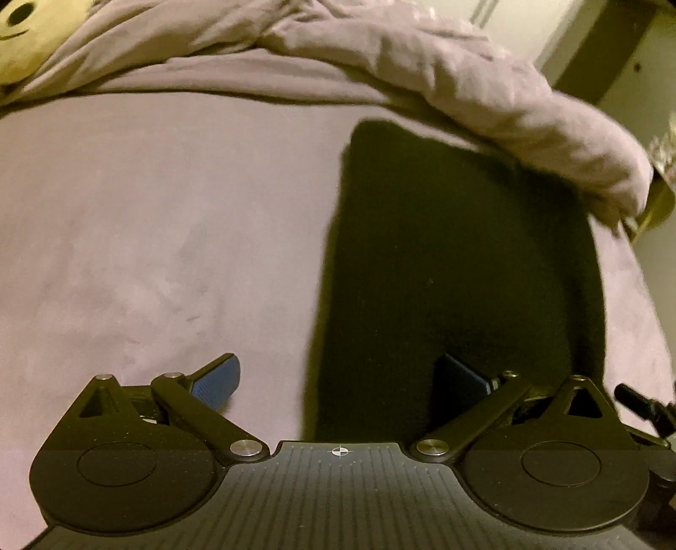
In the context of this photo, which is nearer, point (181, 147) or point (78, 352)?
point (78, 352)

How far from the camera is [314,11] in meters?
0.351

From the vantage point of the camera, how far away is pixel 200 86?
1.047 ft

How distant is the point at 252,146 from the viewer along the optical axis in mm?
292

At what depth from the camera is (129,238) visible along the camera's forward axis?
19.5cm

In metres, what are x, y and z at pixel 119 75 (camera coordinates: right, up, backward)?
(-0.303, 0.280, -0.284)

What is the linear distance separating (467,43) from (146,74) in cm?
71.4

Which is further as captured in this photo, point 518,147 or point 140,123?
point 518,147

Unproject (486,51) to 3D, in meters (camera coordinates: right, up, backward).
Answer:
(0.377, 0.588, -0.593)

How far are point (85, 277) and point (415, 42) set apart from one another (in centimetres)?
46.6

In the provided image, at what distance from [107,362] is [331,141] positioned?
303 millimetres

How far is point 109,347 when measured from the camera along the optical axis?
15.0 cm

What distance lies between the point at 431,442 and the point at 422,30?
763 millimetres

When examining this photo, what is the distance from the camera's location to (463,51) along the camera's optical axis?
0.365m

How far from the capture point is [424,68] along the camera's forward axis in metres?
0.356

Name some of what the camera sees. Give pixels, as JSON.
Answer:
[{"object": "yellow plush", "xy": [25, 33]}, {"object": "black garment", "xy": [456, 270]}]

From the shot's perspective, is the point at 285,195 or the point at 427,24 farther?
the point at 427,24

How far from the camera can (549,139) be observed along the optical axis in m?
0.386
